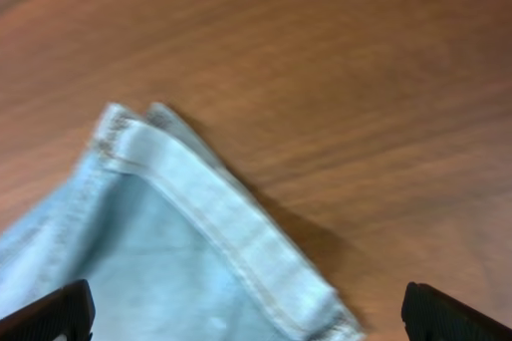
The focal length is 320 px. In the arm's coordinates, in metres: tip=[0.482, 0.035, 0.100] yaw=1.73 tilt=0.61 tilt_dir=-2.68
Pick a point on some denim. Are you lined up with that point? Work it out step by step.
Denim: at (152, 227)
Spot straight below the gripper: (292, 261)
Offset right in the picture ~ -0.099 m
Offset up in the picture ~ 0.020 m
Picture right, in the arm's axes = (cos(yaw), sin(yaw)) = (cos(1.73), sin(1.73)) = (-0.159, 0.987)
Picture up, in the arm's axes = (-sin(yaw), cos(yaw)) = (-0.987, -0.159)
Move = offset right * picture right + offset up * picture up = -0.099 * (-0.159, 0.987) + 0.020 * (-0.987, -0.159) = (-0.004, -0.101) m
Goal = tip + move = (0.482, 0.035) + (-0.004, -0.101) = (0.478, -0.066) m
Length of the move = sqrt((-0.004)**2 + (-0.101)**2) = 0.101 m
Lined up (within 0.02 m)? 0.101 >= 0.02, so no
